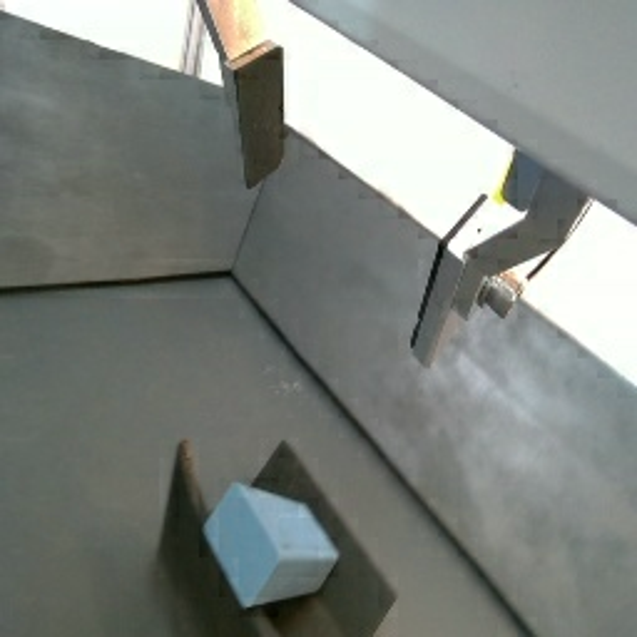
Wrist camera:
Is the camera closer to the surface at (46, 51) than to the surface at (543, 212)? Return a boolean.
false
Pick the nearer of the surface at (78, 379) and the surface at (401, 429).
the surface at (78, 379)
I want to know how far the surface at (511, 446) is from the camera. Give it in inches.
around 14.7 in
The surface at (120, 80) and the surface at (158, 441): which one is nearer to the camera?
the surface at (158, 441)
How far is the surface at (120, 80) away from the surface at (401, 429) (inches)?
around 17.1 in
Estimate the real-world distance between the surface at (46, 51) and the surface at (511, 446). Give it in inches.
around 21.9 in
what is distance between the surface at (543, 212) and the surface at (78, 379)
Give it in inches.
around 13.9 in
